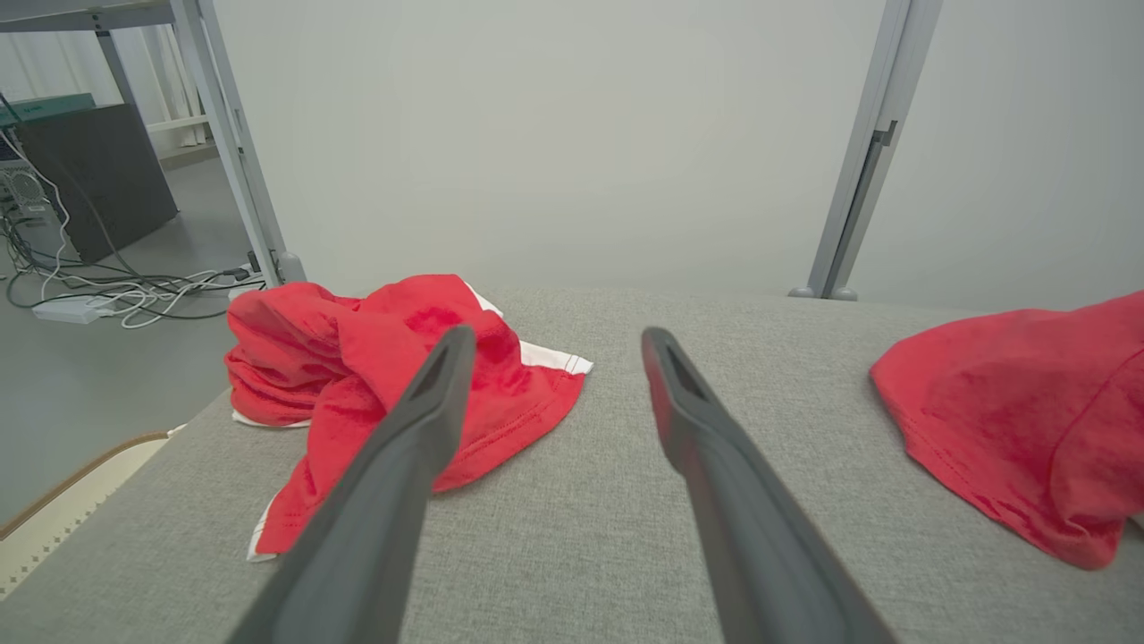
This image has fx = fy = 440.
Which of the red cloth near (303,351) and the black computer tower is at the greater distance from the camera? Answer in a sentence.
The black computer tower is the farther one.
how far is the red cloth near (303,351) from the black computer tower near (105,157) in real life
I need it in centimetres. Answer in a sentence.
That's roughly 181.9 cm.
